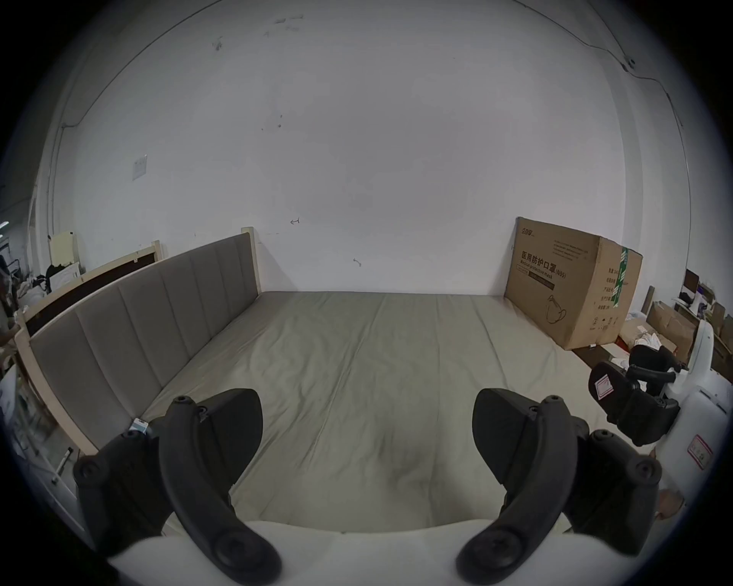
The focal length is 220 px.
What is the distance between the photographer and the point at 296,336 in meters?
0.789

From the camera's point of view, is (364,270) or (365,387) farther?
(364,270)

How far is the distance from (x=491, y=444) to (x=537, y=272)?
3.901ft

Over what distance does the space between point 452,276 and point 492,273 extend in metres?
0.271

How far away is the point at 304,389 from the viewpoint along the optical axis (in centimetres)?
54.3

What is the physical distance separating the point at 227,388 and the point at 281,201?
37.05 inches

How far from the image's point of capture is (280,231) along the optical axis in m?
1.104

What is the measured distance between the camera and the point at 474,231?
1.082 metres

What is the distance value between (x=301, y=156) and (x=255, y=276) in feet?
2.298

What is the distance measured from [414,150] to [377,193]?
0.986 ft

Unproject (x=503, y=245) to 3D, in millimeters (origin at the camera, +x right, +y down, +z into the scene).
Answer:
(807, -288, 1103)

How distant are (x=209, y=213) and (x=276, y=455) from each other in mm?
1347

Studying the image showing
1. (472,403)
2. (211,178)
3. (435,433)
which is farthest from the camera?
(211,178)

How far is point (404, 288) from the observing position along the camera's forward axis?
47.91 inches

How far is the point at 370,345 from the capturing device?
74.5 cm

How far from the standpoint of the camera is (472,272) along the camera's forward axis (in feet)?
3.845

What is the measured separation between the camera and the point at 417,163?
0.957 meters

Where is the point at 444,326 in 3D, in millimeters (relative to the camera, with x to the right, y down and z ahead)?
(327, 137, 874)

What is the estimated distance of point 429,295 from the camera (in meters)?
1.186

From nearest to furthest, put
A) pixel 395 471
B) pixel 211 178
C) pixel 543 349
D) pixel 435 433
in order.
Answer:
1. pixel 395 471
2. pixel 435 433
3. pixel 543 349
4. pixel 211 178

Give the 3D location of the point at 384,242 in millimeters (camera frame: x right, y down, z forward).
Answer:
(92, -275, 1122)

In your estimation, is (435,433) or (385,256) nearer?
(435,433)

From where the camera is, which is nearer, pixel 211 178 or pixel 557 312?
pixel 557 312
